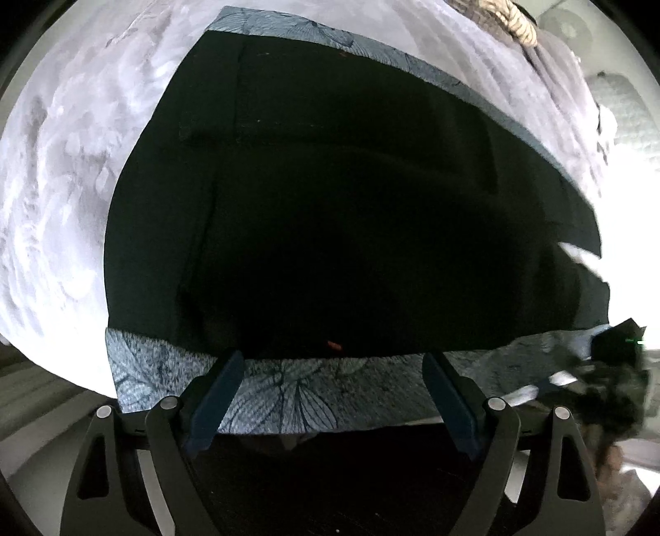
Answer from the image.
Looking through the camera, the surface at (450,170) is about 18 centimeters away.
The Euclidean distance from the blue leaf-patterned mat seen at (289,396) to the surface at (450,170) measures 21 centimeters.
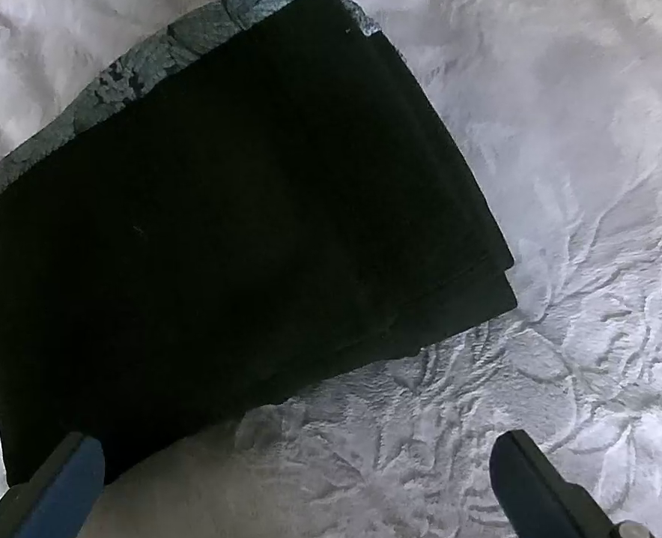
Looking through the camera, the pale lilac bed cover seen at (607,131) is about 20 centimeters away.
The Euclidean distance from the pale lilac bed cover seen at (607,131) to the surface at (426,383) measures 16 centimeters.
